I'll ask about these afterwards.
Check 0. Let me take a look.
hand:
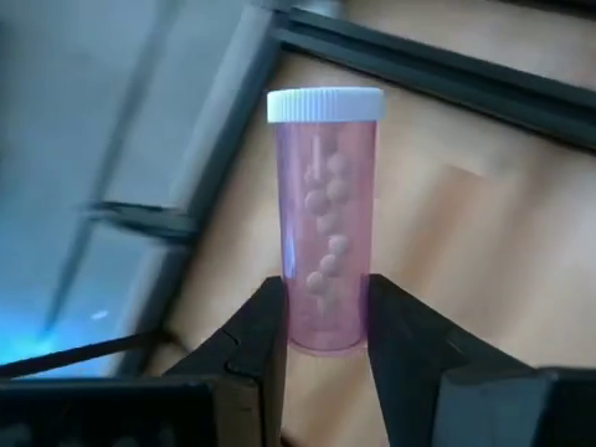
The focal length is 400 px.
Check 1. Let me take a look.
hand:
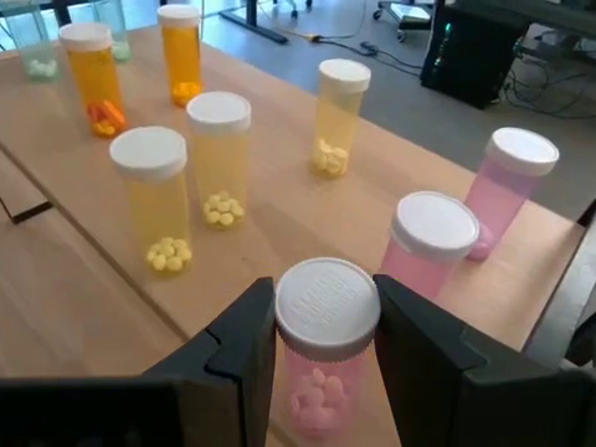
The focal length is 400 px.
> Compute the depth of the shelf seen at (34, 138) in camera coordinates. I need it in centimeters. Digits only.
24.2
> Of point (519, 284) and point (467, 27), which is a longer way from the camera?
point (467, 27)
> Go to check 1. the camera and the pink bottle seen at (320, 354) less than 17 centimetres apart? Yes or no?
Yes.
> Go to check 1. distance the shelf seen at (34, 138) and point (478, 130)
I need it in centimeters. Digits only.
243.8
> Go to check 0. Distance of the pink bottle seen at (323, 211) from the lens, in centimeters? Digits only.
9.1
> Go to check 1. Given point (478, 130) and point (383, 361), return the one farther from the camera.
point (478, 130)
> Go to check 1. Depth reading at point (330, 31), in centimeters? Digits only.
328.2
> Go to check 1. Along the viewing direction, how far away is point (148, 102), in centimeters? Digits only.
28.6
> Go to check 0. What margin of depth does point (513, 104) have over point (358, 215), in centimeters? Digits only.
8.7
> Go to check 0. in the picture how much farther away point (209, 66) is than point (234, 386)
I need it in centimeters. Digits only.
25.9
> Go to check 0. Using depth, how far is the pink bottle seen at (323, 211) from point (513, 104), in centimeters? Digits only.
13.7
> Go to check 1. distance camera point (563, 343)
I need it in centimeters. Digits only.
13.7
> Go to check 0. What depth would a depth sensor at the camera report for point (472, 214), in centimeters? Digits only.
20.3
